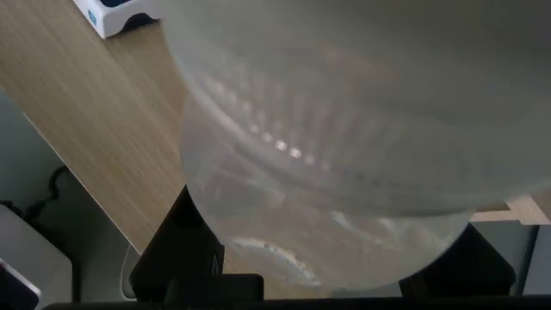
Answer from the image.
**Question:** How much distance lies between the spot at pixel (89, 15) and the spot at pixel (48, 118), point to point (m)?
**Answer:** Best guess: 0.161m.

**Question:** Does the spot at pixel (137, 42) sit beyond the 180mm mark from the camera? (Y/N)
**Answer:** Y.

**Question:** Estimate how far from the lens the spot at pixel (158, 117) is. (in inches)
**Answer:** Close to 16.2in.

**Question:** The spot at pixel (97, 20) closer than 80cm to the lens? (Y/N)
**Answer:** Y.

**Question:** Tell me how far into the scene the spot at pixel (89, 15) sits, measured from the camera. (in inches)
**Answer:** Close to 15.7in.

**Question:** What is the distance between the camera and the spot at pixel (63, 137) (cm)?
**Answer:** 35.0cm from the camera.

